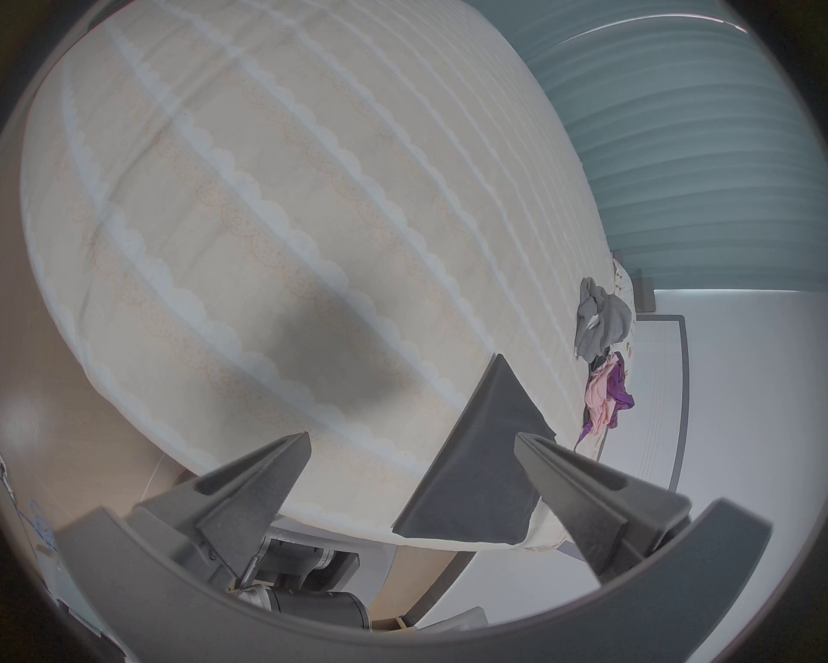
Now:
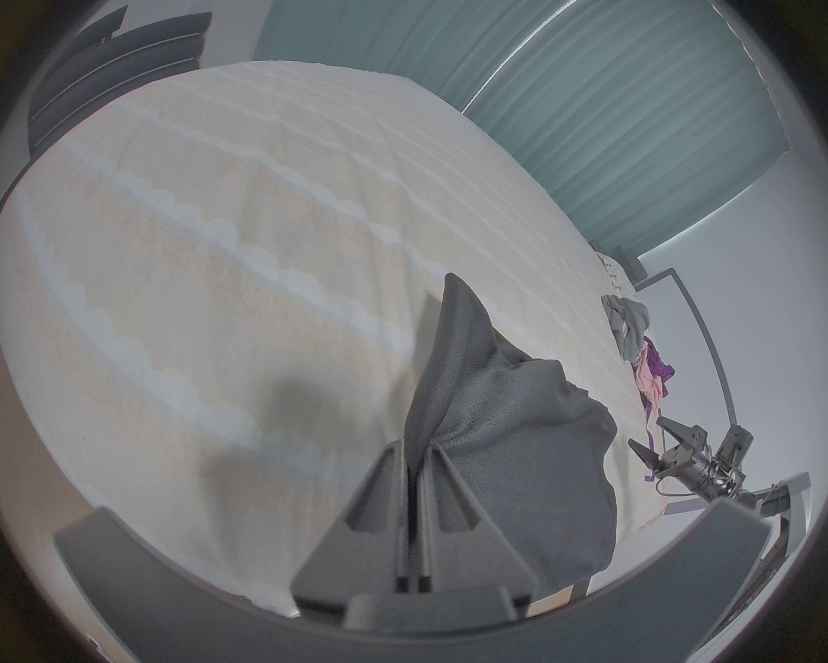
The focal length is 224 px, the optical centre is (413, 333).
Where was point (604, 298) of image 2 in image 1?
[586, 280]
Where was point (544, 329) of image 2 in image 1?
[400, 185]
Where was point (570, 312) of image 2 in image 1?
[495, 224]
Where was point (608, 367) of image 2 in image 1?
[539, 334]
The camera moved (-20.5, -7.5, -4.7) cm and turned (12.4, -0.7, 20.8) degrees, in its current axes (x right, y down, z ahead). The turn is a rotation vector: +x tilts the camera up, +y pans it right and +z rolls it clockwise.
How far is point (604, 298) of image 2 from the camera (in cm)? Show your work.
Same point in image 1: (586, 280)
Lens distortion: too large to triangulate
Depth ≈ 57.7 cm
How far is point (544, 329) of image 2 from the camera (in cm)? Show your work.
Same point in image 1: (400, 185)
Lens distortion: too large to triangulate
Depth ≈ 24.6 cm
